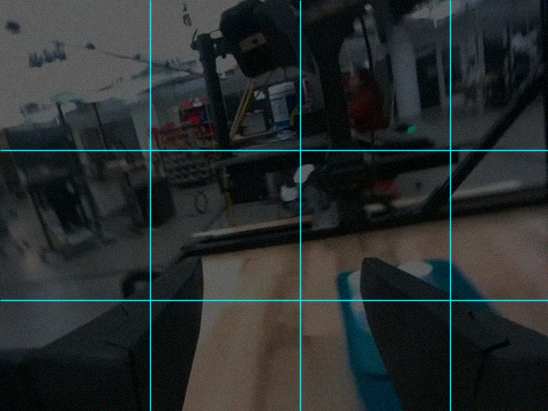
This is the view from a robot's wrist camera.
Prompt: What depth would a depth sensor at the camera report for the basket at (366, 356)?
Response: The depth is 30 centimeters.

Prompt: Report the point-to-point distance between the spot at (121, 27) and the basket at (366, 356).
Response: Close to 461 centimeters.

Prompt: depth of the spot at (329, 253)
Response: About 62 centimeters from the camera.

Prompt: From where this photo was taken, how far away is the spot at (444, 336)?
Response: 7 centimeters or so.

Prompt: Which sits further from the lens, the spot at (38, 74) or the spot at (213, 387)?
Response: The farther one is the spot at (38, 74).

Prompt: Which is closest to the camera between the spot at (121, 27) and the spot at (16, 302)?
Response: The spot at (16, 302), by the look of it.

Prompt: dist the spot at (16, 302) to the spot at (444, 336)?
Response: The distance is about 345 centimeters.

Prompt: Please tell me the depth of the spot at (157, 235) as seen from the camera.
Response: I'd say 364 centimeters.

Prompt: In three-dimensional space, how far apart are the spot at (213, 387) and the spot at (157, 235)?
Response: I get 344 centimeters.

